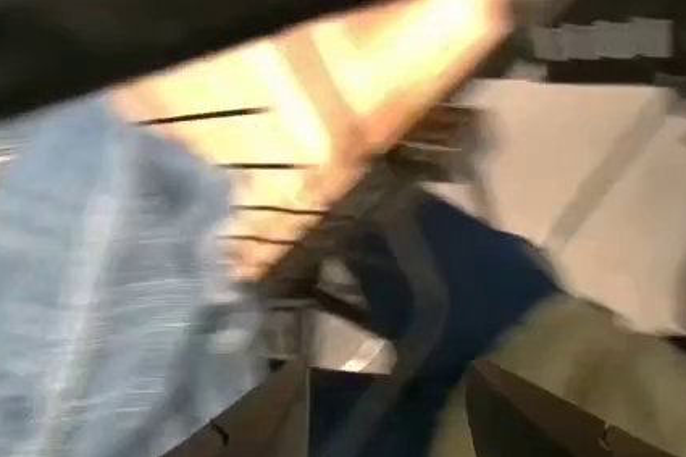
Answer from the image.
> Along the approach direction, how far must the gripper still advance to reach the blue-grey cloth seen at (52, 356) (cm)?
12.7 cm
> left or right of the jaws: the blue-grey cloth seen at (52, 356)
left
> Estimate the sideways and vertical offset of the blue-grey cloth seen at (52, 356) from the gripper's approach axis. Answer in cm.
left by 15.2 cm, down by 5.7 cm
